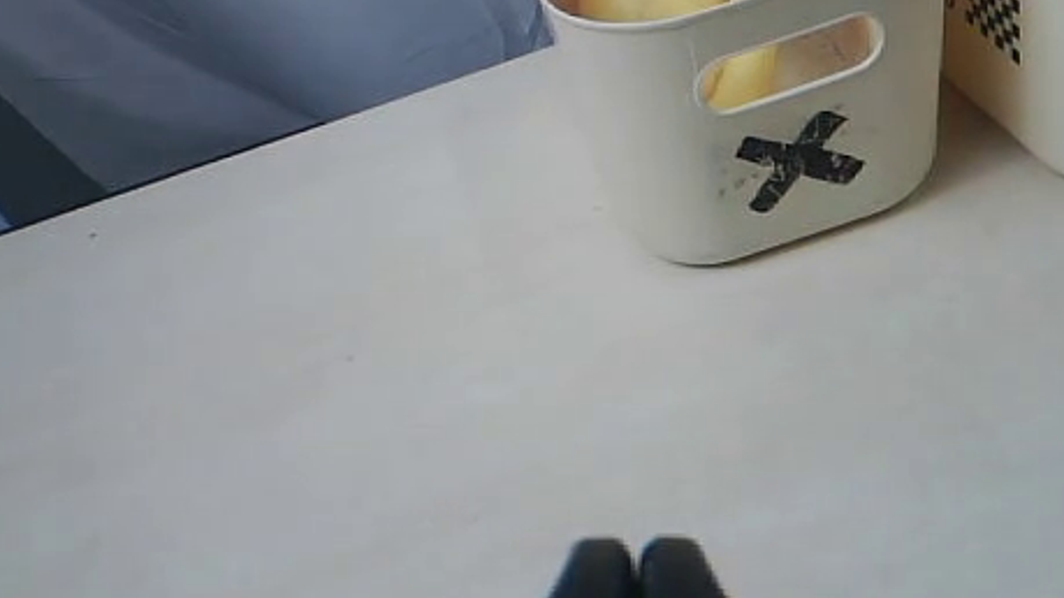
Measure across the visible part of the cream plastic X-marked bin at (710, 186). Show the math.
Real span ≈ 16.1 cm
Edge pixels: (557, 37), (939, 37)
Span in the image = 939 - 557 = 382 px
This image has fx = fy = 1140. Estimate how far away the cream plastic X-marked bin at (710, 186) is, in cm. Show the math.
Distance = focal length * real span / span in the image = 1140 * 16.1 / 382 = 48.0 cm
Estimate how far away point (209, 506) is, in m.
0.505
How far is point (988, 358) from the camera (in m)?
0.474
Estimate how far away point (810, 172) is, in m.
0.505
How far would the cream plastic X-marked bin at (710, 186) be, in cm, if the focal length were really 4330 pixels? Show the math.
Distance = focal length * real span / span in the image = 4330 * 16.1 / 382 = 182.5 cm
